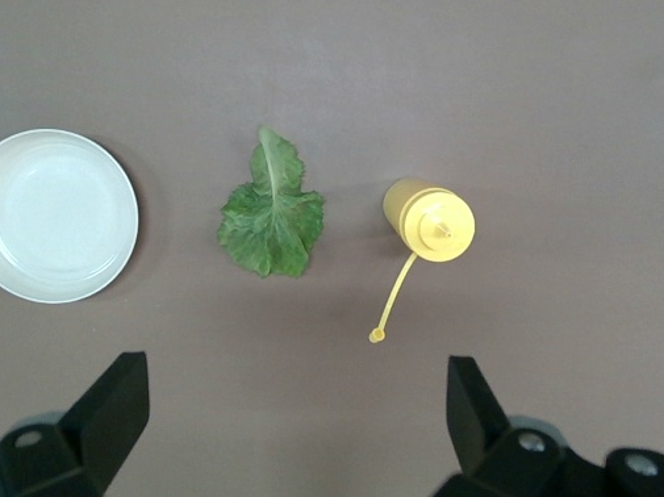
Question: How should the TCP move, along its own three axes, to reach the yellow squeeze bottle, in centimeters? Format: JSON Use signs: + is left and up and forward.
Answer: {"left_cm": -9.2, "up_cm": 0.1, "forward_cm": 25.9}

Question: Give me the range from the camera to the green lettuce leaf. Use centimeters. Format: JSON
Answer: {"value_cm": 58.4}

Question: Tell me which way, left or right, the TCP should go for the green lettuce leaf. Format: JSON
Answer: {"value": "left"}

